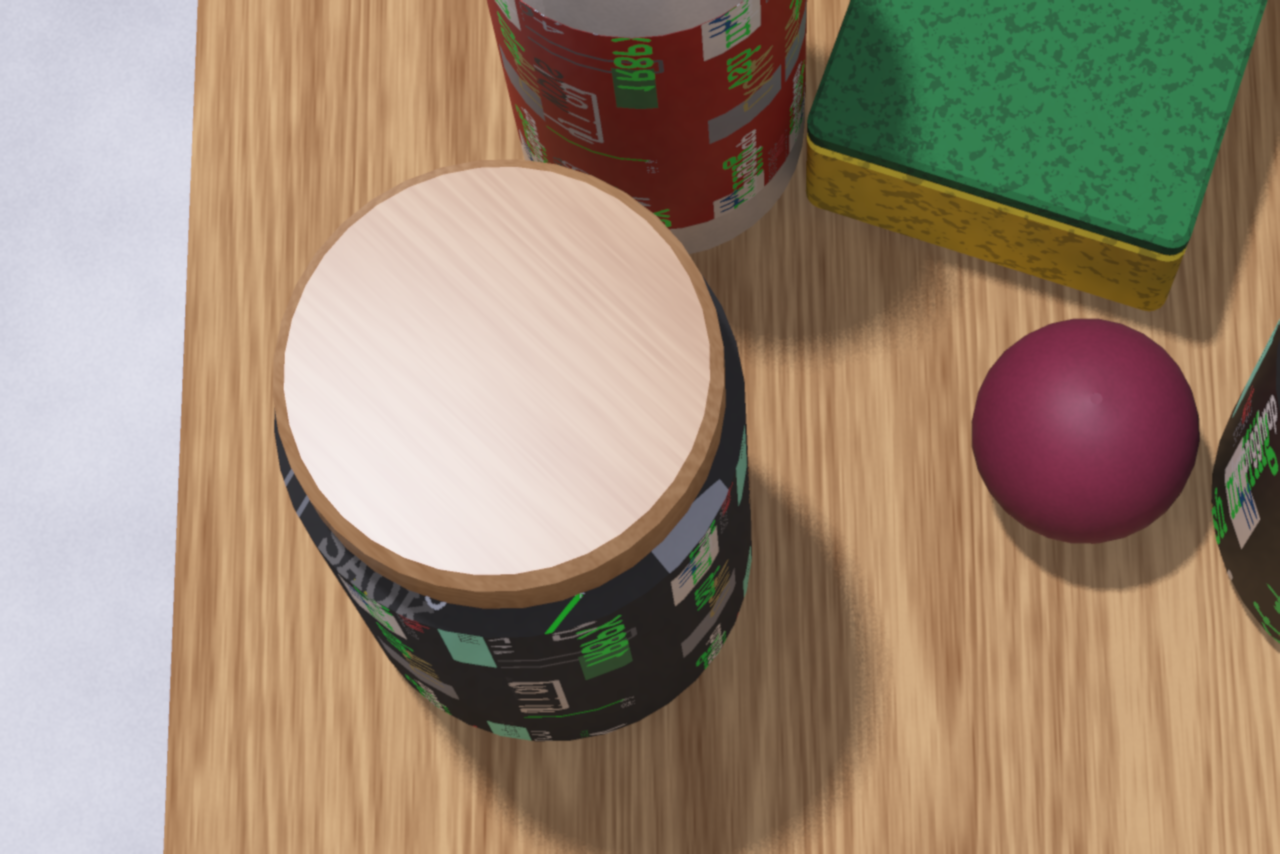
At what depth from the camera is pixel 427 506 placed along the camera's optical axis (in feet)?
1.374

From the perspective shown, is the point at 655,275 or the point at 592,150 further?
the point at 592,150

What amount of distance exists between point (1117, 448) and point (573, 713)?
0.103 meters

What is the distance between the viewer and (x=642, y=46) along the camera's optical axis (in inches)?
17.87

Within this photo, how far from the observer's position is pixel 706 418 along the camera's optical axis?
421mm

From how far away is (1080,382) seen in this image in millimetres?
496

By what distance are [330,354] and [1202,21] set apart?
7.11 inches

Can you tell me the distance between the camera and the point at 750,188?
1.736ft

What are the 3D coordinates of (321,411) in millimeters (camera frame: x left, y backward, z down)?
(46, -424, -2)

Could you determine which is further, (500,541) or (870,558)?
(870,558)

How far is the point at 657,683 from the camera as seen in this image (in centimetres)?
49.7

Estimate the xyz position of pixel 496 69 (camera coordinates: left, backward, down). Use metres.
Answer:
(0.028, -0.560, -0.069)

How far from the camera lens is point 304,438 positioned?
42.3cm

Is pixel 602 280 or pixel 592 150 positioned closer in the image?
pixel 602 280

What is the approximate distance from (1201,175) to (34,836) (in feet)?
0.783

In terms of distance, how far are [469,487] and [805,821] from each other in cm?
12.7

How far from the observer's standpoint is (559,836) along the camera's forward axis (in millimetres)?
518
